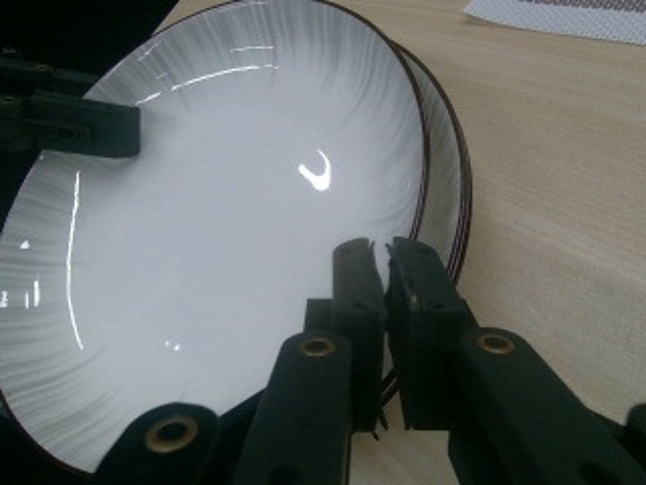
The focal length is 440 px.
the surface at (11, 382) or the surface at (174, 114) nearer to camera
surface at (11, 382)
Is the surface at (305, 255) farther from the camera than the surface at (188, 81)?
No.
What's the depth of the surface at (75, 178) in this frame, in cm? Number only.
21.1
Not the pixel distance, the real one: how far is the surface at (305, 255) from the surface at (174, 114), in cm? Number only.
9.8
What's the depth to the surface at (382, 65), in cm? Number only.
16.2
